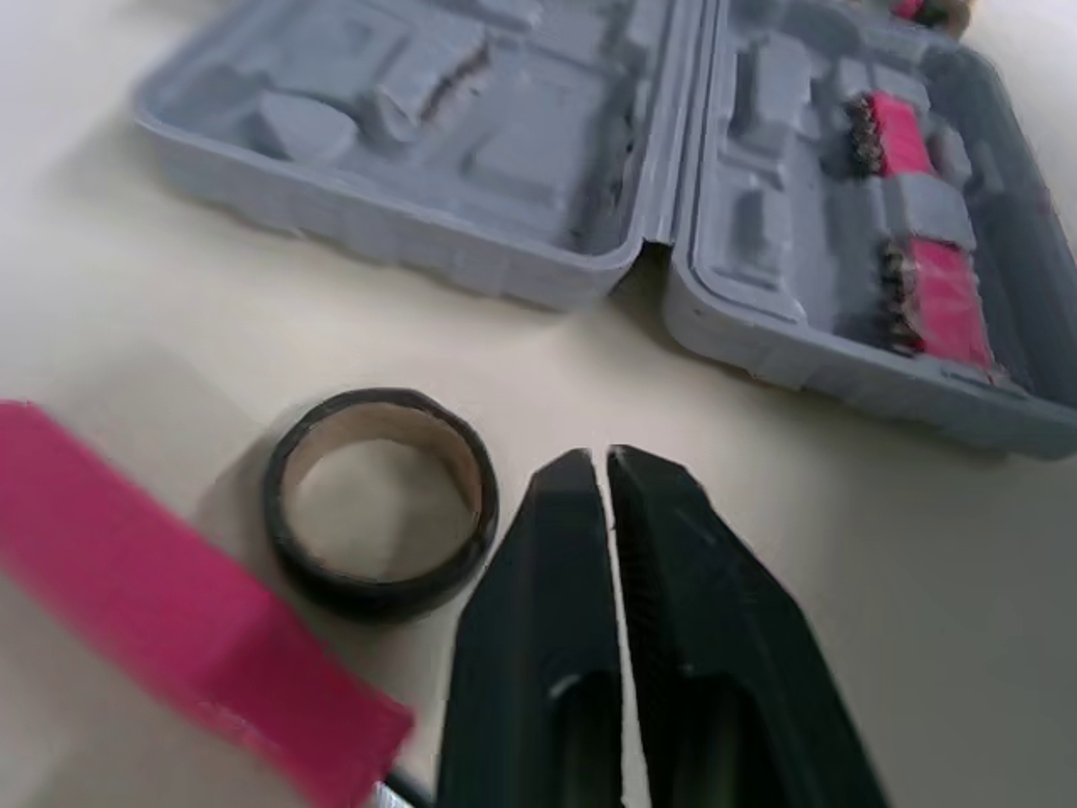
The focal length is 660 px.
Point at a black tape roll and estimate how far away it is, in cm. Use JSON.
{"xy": [387, 413], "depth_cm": 13.2}
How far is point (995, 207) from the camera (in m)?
0.218
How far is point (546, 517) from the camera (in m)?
0.073
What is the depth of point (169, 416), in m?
0.128
